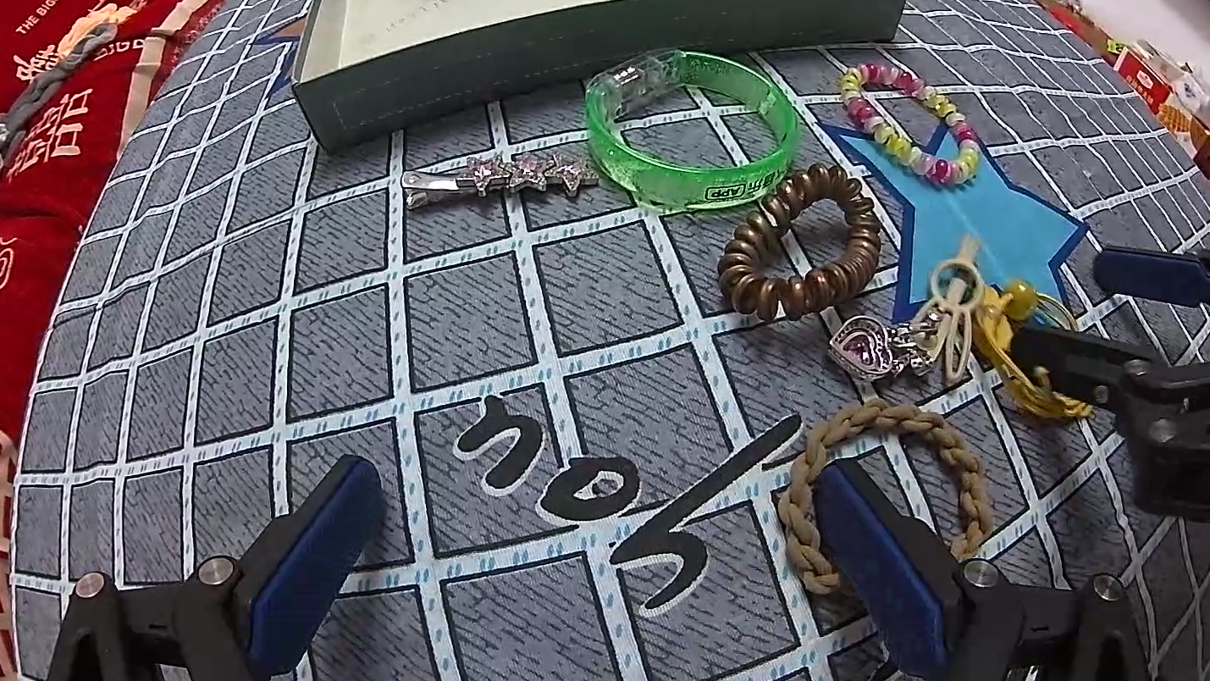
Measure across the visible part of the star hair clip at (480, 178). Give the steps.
True span ≈ 6.1 cm
Edges: (401, 185), (591, 170)
Span in the image = √((591 - 401)² + (185 - 170)²) = 191 px
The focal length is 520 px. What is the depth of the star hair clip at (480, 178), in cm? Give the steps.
Distance = focal length × true span / span in the image = 520 × 6.1 / 191 = 16.6 cm
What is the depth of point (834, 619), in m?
0.094
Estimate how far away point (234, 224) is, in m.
0.167
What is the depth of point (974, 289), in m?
0.134
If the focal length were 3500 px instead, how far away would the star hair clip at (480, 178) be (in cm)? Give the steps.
Distance = focal length × true span / span in the image = 3500 × 6.1 / 191 = 111.8 cm
